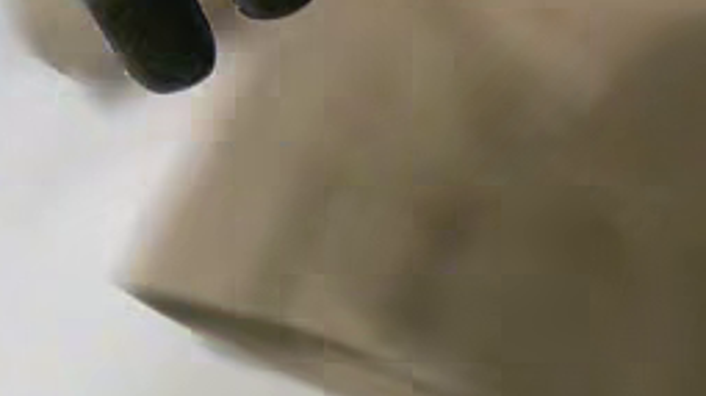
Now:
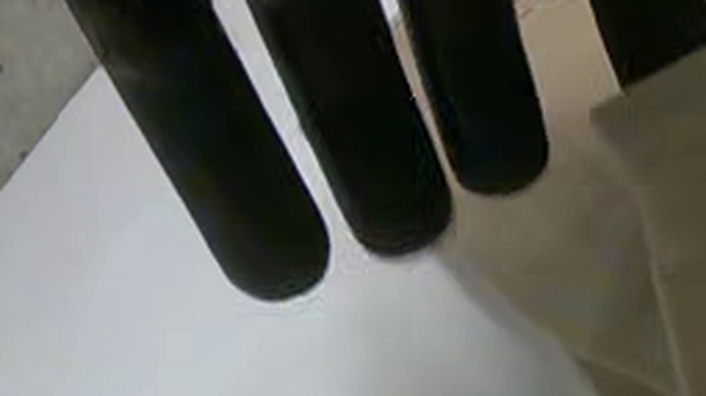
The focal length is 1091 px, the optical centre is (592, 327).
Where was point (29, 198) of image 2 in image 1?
out of view
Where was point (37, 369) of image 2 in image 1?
out of view
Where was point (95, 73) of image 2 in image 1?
out of view
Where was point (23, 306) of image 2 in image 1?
out of view
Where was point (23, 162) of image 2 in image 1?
out of view
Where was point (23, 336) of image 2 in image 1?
out of view
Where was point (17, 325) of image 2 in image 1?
out of view
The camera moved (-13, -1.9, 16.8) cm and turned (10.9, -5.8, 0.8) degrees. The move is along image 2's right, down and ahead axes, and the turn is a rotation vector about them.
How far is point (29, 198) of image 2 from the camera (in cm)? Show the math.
Same point in image 1: out of view, so can't triangulate
Depth ~ 50.4 cm
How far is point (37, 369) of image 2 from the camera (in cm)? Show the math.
Same point in image 1: out of view, so can't triangulate
Depth ~ 41.3 cm
